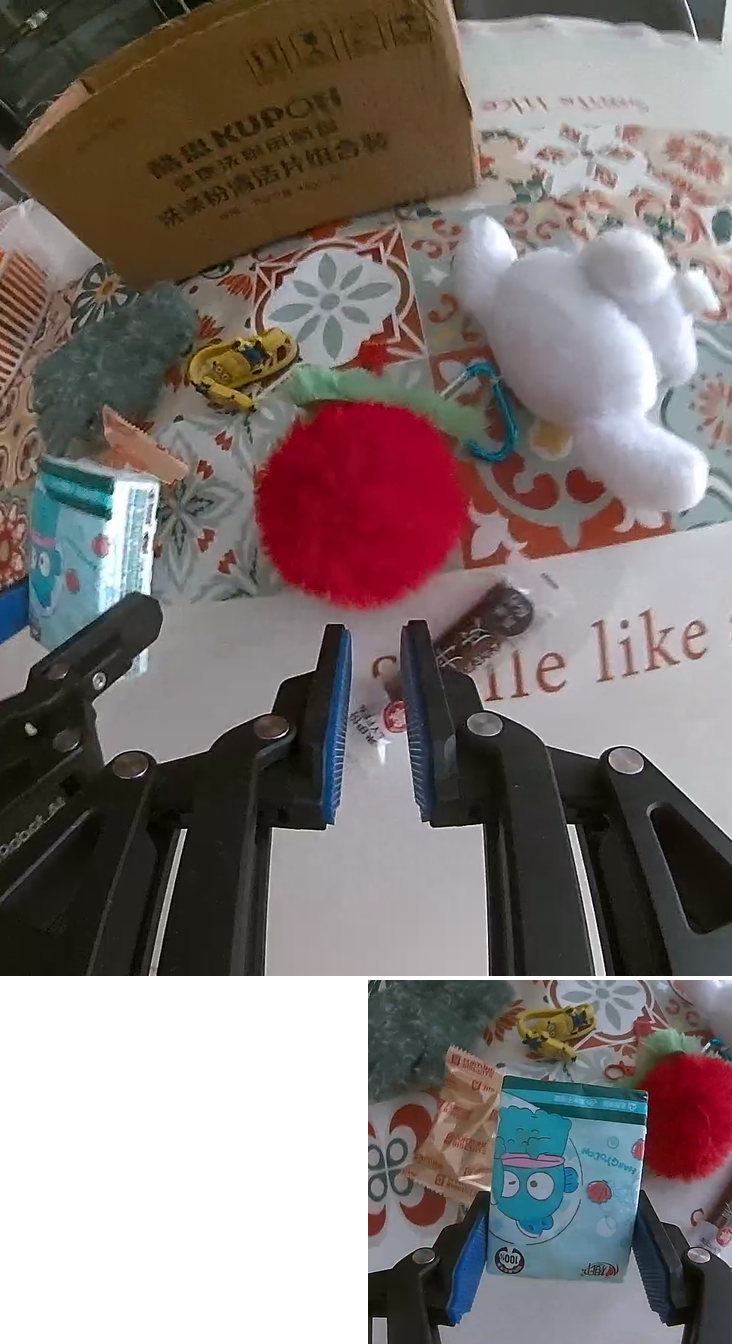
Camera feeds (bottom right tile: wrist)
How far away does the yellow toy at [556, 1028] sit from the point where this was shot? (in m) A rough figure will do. 0.20 metres
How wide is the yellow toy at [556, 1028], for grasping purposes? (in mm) 37 millimetres
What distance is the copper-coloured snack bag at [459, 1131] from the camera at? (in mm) 163 millimetres
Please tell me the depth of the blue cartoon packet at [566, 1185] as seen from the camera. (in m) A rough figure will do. 0.10 metres
